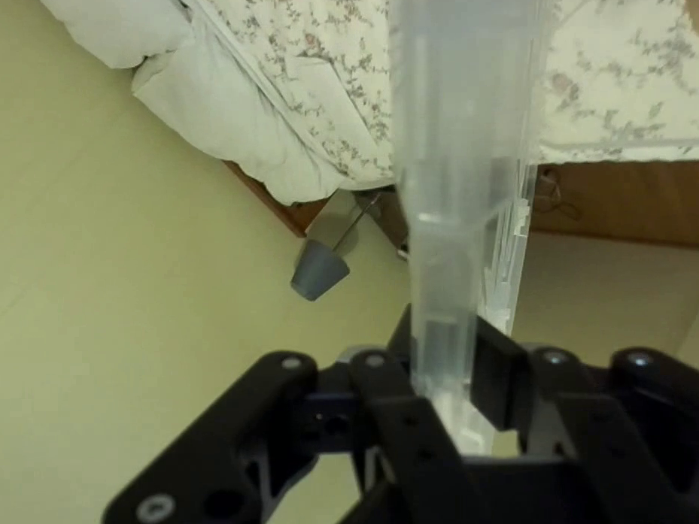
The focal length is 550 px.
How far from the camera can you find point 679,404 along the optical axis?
10.9 cm

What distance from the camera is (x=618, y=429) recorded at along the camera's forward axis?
0.310 feet

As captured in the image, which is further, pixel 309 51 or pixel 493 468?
pixel 309 51

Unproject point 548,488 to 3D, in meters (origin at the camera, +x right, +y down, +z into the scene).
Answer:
(0.032, 0.037, 0.090)

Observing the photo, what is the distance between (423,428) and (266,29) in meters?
1.472

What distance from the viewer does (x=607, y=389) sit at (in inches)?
4.64

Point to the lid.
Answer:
(470,141)

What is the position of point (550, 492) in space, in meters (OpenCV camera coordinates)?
(0.032, 0.037, 0.089)

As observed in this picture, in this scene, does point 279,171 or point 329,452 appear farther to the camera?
point 279,171

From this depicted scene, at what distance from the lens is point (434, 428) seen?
9.5 centimetres

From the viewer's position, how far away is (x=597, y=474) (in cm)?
8.4

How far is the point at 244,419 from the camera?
0.338 ft

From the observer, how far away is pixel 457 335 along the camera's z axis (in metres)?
0.136

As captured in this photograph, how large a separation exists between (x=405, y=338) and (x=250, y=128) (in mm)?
1721

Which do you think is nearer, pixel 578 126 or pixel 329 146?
pixel 578 126

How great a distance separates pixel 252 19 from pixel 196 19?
23.9cm

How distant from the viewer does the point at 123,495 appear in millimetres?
84

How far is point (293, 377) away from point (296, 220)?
7.252 feet
